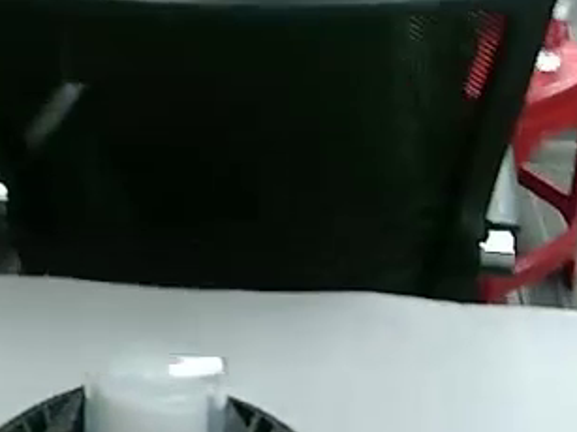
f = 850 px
**Question:** Compare the spot at x=410, y=382 with the black chair at x=209, y=115: which one is closer to the camera?
**Answer:** The spot at x=410, y=382.

**Question:** Is distance camera to the spot at x=171, y=100 smaller than 36 inches?
**Answer:** Yes.

**Question:** Given the spot at x=450, y=228 and the spot at x=104, y=421, return the one farther from the camera.
**Answer:** The spot at x=450, y=228.

**Question:** please estimate depth for the spot at x=297, y=305
[inches] Roughly is fine.
**Answer:** 23 inches.

**Question:** What's the camera depth reading for the spot at x=14, y=14 in inches? Roughly is fine.
**Answer:** 23 inches.

**Question:** Estimate the distance between the camera and the spot at x=164, y=8. [inches] Roughly is fine.
**Answer:** 22 inches.

